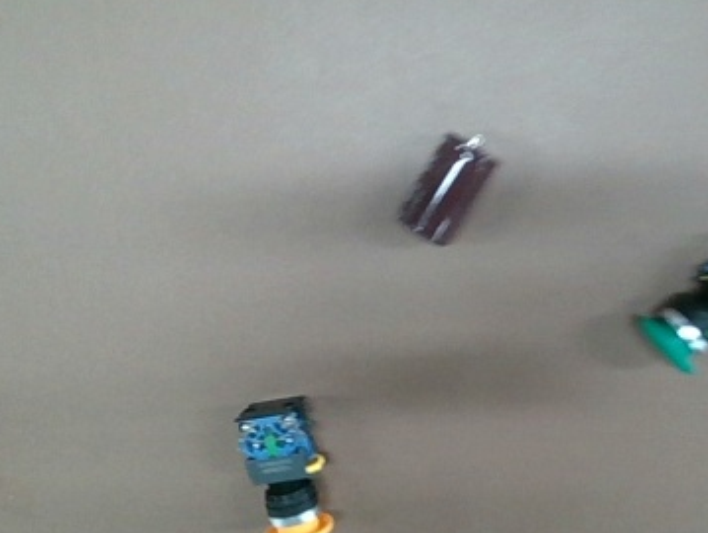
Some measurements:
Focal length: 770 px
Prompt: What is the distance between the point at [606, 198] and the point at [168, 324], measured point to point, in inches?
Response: Approximately 9.8 inches.

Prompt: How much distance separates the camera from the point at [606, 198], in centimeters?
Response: Approximately 39.1 centimeters.

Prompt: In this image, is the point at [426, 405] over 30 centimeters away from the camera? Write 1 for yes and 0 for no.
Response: 1

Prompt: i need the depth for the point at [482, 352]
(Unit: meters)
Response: Approximately 0.415 meters.

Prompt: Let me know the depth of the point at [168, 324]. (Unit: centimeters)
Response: Approximately 43.8 centimeters.

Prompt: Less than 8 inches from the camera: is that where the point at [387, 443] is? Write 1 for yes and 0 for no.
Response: 0

